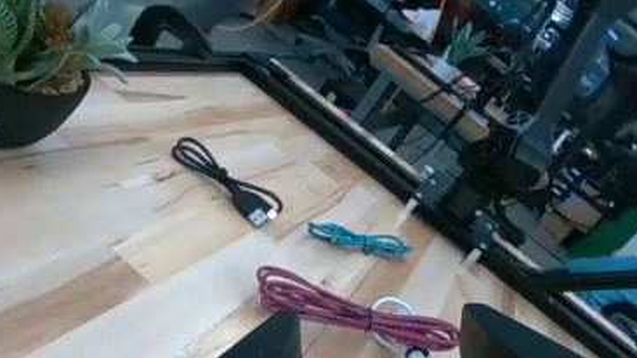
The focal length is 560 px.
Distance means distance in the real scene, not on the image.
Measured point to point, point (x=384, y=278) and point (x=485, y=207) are 272 mm apart.
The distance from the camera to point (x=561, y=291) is 738 mm.
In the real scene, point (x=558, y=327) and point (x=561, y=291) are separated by 50 mm, point to point.
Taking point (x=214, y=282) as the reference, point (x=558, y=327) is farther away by 336 mm.
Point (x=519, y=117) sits 705 mm from the camera.
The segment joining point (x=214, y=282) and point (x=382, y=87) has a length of 1789 mm.
